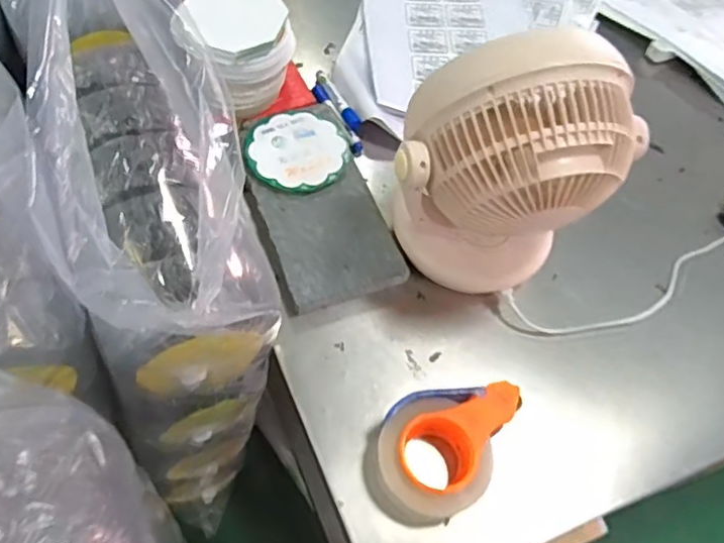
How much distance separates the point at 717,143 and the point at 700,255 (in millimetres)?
220

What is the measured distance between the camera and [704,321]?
2.862ft

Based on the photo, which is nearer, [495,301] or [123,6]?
[123,6]

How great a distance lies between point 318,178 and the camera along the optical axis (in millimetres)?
857

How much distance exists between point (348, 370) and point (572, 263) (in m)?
0.334

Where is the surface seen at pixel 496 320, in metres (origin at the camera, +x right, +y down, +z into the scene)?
(0.168, 0.062, 0.843)

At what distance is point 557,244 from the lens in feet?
2.910

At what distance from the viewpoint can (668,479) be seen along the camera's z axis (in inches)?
30.18

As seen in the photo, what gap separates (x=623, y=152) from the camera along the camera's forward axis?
26.52 inches

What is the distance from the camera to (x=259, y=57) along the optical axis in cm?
84.2

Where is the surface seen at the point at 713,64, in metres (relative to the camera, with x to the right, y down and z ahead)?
(0.557, -0.334, 1.089)

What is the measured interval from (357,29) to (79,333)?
0.680 meters

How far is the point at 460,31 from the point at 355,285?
0.511 meters

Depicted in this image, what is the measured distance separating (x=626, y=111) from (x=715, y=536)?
1.078 m

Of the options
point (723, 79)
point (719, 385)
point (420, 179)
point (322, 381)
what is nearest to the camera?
point (420, 179)

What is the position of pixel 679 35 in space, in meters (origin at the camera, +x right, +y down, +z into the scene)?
(0.520, -0.392, 1.119)

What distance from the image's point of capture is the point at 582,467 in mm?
778

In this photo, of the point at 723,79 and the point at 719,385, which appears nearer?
the point at 719,385

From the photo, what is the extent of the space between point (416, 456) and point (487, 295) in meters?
0.234

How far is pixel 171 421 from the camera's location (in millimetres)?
818

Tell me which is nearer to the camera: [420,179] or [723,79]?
[420,179]

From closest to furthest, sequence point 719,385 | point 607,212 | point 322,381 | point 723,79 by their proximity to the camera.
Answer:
point 322,381 < point 719,385 < point 607,212 < point 723,79

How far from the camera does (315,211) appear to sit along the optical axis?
845mm
